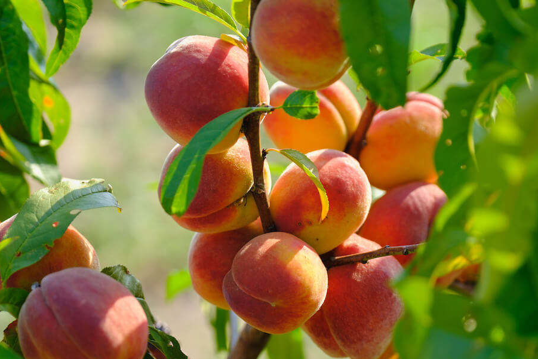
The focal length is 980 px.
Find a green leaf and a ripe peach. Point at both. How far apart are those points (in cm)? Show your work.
Green leaf: pixel (49, 219), depth ≈ 57.0 cm
Ripe peach: pixel (83, 327), depth ≈ 50.7 cm
Offset across the image ≈ 6.8 cm
Depth offset = 57.0 − 50.7 = 6.3 cm
Total distance = √(offset across the image² + depth offset²) = √(6.8² + 6.3²) = 9.3 cm
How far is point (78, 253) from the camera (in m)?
0.583
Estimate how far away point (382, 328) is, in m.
0.625
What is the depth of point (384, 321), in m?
0.624
